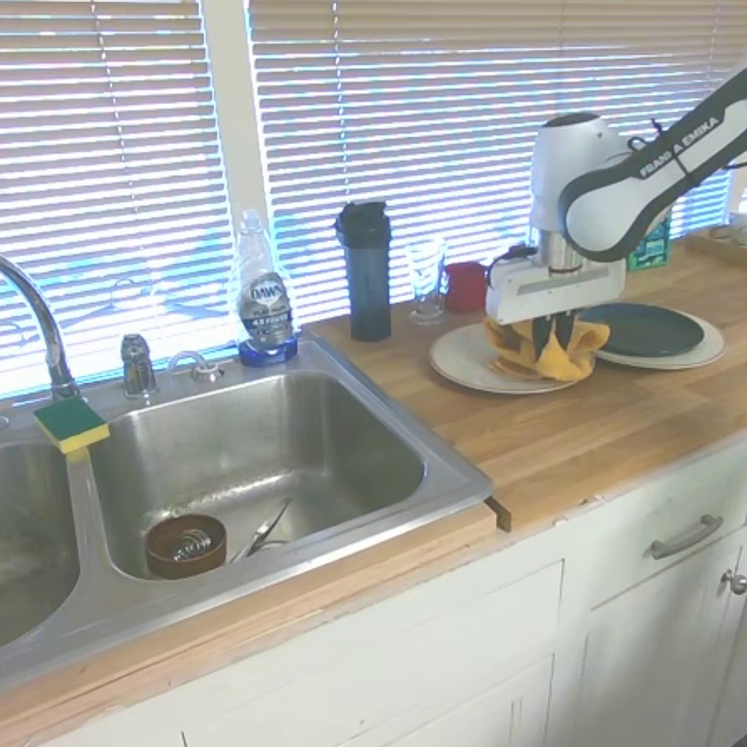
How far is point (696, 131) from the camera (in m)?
0.62
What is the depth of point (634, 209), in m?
0.68
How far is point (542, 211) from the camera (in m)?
0.83
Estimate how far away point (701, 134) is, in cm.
62.1
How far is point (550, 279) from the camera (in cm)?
88.3
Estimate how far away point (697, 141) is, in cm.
62.6
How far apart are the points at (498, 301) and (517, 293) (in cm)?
2.7
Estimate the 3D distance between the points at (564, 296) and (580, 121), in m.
0.23
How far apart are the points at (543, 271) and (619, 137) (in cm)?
18.6
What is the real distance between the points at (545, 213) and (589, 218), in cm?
13.3
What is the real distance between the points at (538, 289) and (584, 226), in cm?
18.4
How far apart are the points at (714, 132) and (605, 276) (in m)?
0.31
